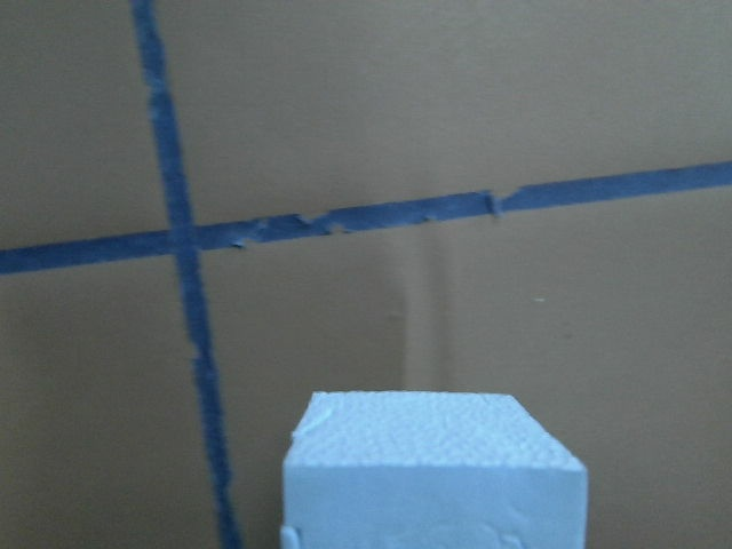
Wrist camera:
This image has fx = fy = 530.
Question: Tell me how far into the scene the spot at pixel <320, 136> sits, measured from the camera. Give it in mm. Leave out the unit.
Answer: 211

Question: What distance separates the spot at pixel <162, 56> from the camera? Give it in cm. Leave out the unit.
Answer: 20.8

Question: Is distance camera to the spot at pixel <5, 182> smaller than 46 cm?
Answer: yes

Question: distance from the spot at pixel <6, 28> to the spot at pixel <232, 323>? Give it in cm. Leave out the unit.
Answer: 14.5

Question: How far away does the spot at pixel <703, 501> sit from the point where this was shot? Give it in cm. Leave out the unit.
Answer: 22.4

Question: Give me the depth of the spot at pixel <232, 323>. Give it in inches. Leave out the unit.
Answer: 8.4

